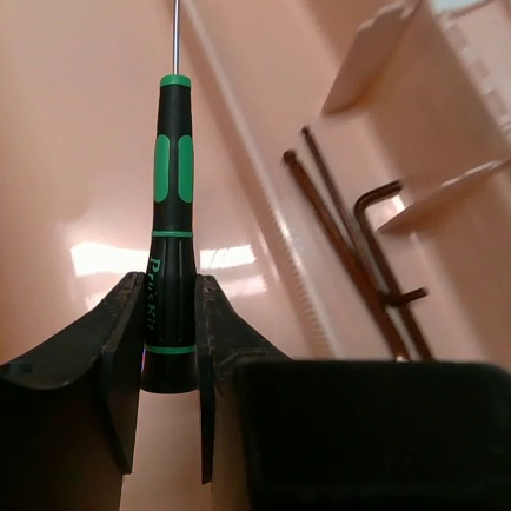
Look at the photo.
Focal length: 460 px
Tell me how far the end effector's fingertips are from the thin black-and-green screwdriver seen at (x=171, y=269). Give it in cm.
1.4 cm
